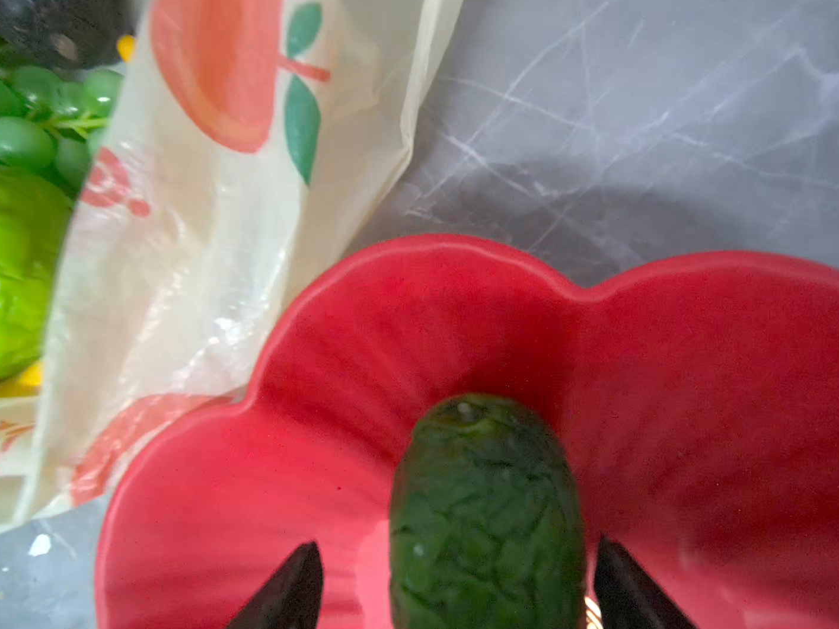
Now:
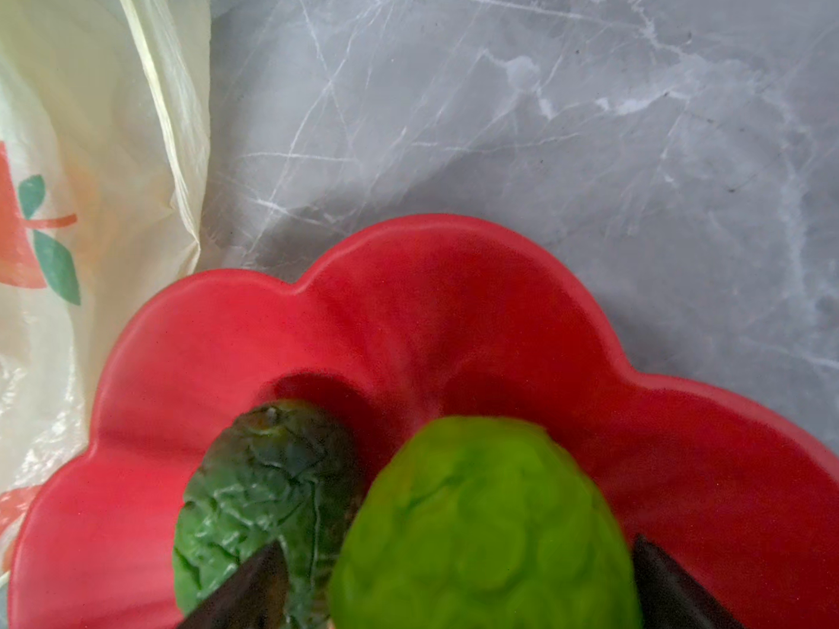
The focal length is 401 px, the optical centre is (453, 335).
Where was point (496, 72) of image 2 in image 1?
[807, 81]
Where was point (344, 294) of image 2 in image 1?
[633, 316]
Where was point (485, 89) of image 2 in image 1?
[788, 99]
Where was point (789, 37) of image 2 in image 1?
out of view
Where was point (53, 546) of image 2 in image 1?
[163, 490]
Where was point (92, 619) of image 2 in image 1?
[182, 574]
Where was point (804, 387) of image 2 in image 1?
out of view
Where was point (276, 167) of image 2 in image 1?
[483, 106]
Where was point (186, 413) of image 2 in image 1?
[349, 381]
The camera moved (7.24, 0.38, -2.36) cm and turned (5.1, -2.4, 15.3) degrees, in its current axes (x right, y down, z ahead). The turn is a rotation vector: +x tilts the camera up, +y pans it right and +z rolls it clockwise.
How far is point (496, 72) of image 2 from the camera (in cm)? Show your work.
Match in image 1: (807, 81)
Lens distortion: small, but non-square pixels can throw off triangulation
Depth ≈ 14.3 cm
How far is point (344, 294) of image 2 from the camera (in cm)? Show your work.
Match in image 1: (633, 316)
Lens distortion: small
With the camera's turn undone = (633, 316) rotated by (-5.1, 2.4, -15.3) degrees = (645, 302)
Parallax in x = 645 - 344 = 301 px
Pixels from centre = 645 - 453 = 192 px
Depth = (focal length * move right - pixels from centre * move ahead) / parallax = (401 * 7.24 - 192 * (-2.36)) / 301 = (2903.24 - (-453.12)) / 301 = 3356.36 / 301 = 11.2 cm
